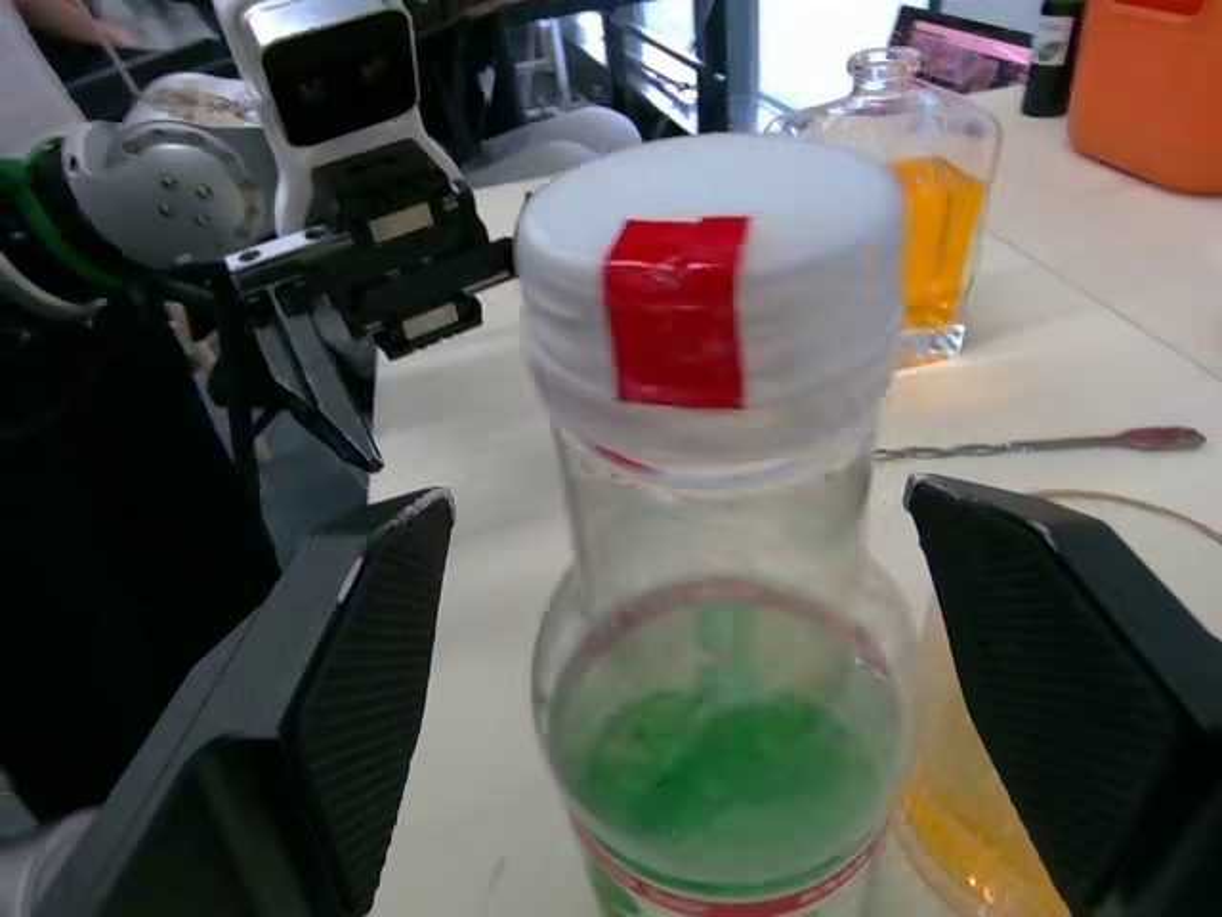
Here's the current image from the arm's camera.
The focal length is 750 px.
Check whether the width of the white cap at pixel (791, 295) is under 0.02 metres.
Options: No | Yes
No
